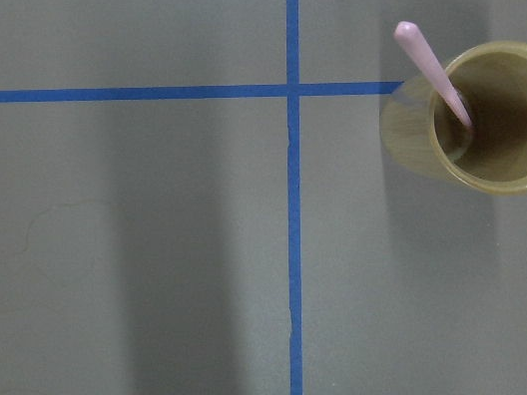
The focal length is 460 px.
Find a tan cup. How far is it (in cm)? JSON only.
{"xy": [517, 91], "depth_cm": 28.4}
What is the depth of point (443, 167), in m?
0.248
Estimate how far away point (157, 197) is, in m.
0.385
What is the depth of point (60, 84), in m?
0.387
